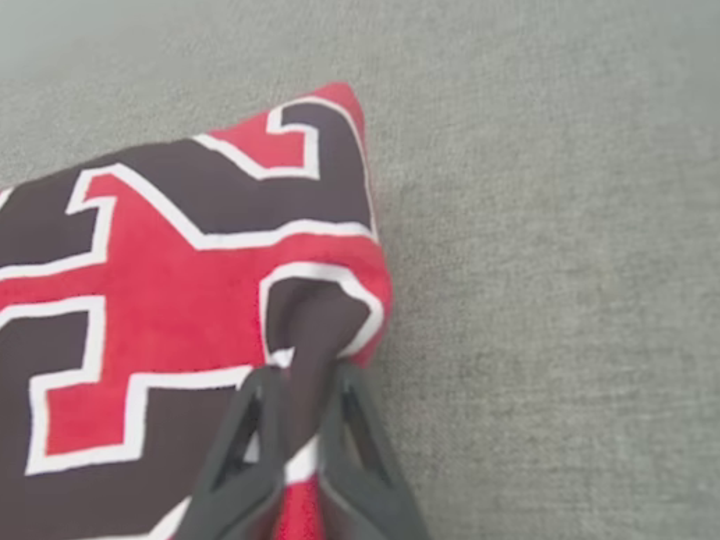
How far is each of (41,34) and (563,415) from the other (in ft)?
2.36

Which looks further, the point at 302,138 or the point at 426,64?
the point at 426,64

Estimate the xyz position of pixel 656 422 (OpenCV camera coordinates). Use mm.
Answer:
(46, 24, 111)

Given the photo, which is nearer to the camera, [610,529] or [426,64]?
[610,529]

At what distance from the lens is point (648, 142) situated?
149mm

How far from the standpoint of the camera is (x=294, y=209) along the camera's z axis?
4.50 inches

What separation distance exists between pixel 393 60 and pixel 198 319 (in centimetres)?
12.0

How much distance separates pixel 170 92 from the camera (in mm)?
246

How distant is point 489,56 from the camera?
0.19m

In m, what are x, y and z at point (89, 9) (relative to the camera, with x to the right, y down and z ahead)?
(-0.259, -0.250, 0.657)

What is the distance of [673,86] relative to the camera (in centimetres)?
15.7

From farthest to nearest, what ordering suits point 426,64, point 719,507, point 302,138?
point 426,64 > point 302,138 > point 719,507

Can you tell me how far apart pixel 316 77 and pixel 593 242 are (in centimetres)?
10.9

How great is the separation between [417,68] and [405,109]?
0.02m

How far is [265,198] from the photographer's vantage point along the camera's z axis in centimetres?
11.6

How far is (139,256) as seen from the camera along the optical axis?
11.7cm

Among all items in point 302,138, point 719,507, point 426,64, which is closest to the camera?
point 719,507

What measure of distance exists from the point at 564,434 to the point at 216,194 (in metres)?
0.07

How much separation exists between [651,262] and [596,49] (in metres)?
0.07

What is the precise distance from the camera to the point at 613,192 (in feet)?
0.47

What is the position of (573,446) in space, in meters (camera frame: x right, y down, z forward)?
(0.034, 0.029, 0.113)

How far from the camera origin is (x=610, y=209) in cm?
14.1
